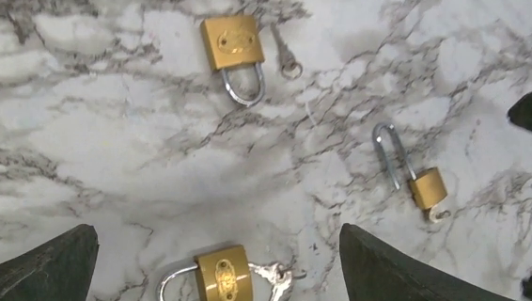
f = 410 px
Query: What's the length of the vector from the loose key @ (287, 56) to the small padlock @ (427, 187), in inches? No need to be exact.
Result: The distance is about 6 inches.
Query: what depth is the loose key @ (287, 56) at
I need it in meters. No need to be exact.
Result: Depth: 0.29 meters.
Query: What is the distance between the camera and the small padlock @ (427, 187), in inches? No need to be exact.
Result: I'd say 13 inches.
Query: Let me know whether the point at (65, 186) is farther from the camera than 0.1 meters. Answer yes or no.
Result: Yes.
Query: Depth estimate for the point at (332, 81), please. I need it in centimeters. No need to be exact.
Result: Close to 31 centimeters.
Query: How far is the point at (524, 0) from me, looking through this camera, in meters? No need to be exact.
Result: 0.47 meters from the camera.
